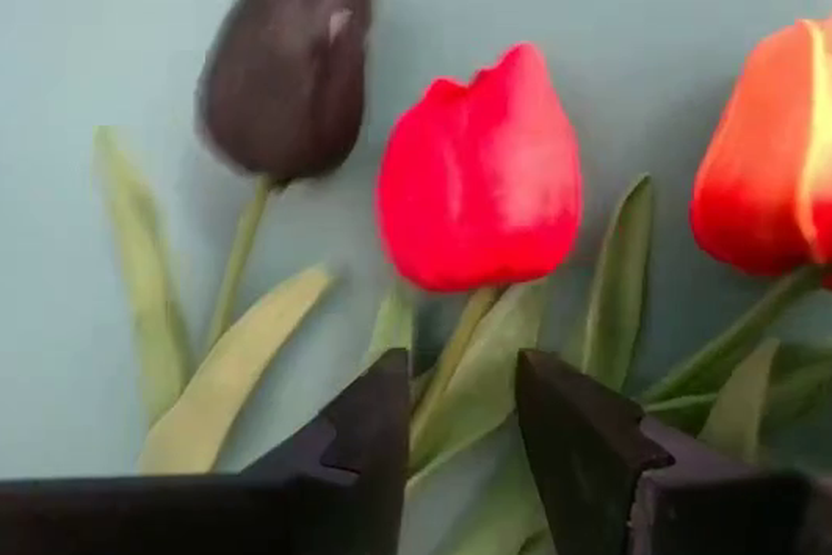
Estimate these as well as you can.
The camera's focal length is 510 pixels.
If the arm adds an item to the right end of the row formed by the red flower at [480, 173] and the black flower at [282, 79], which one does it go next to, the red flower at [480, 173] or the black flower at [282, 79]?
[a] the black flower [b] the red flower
b

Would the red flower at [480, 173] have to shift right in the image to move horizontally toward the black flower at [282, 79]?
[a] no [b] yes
a

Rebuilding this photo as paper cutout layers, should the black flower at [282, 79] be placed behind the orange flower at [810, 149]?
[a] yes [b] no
a

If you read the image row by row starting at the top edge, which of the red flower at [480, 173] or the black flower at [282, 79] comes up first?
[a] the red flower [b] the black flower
b

